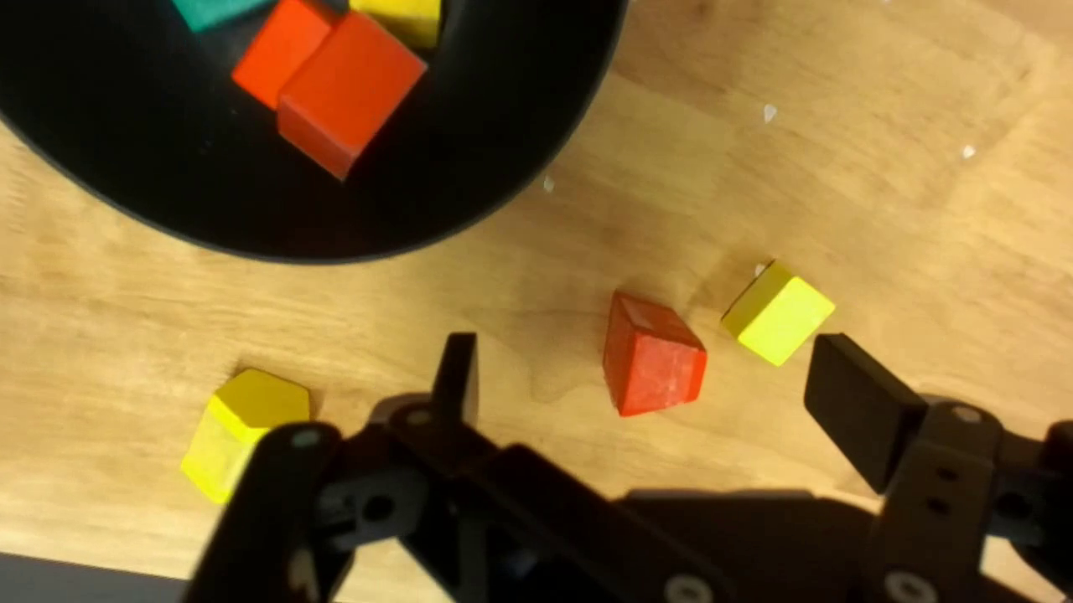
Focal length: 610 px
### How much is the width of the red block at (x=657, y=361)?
~4.5 centimeters

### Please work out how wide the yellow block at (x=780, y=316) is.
~3.4 centimeters

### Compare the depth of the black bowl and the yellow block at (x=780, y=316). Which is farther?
the yellow block

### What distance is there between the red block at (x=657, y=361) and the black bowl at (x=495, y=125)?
~11.0 centimeters

